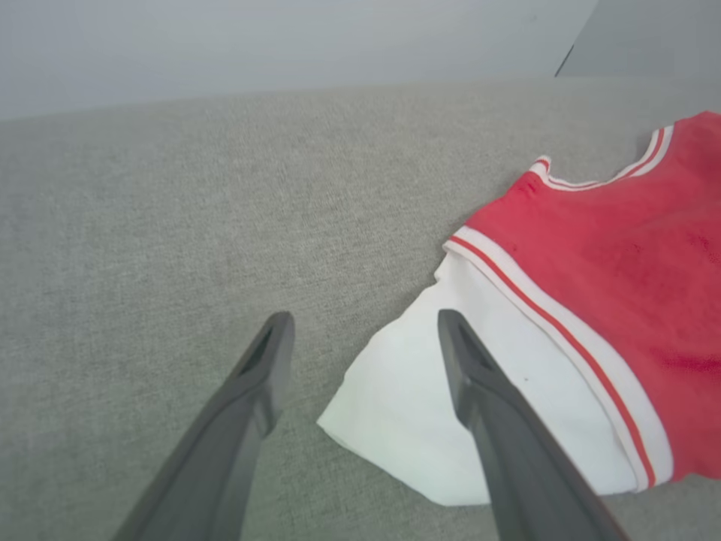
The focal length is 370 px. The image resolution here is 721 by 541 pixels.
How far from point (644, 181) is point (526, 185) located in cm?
9.2

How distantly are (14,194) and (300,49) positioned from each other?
0.341 m

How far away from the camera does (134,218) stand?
20.8cm

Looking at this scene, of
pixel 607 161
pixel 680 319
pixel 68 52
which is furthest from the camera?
pixel 68 52

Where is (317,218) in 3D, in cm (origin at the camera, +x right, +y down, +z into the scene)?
(-2.6, -3.1, 22.1)

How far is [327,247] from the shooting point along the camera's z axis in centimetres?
21.1

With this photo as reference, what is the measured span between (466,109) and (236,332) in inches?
10.04

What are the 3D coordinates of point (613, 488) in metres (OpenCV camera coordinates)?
(0.107, 0.093, 0.154)

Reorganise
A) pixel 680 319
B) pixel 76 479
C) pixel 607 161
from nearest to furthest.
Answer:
pixel 76 479, pixel 680 319, pixel 607 161

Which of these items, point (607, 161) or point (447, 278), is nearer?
point (447, 278)

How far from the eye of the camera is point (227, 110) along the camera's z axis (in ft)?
0.882

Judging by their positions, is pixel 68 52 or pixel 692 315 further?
pixel 68 52

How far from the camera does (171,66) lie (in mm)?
410

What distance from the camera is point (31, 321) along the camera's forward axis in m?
0.172

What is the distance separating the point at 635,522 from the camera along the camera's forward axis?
0.536 ft

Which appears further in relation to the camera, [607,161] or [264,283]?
[607,161]

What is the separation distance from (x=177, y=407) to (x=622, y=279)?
0.230 m

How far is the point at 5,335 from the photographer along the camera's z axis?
167 mm

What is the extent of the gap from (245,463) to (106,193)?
208mm

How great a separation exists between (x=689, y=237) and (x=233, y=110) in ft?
1.004

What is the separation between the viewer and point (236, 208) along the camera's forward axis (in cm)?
21.9

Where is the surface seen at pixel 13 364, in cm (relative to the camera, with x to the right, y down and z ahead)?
(-15.3, 4.1, 16.2)

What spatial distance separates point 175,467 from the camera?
62mm
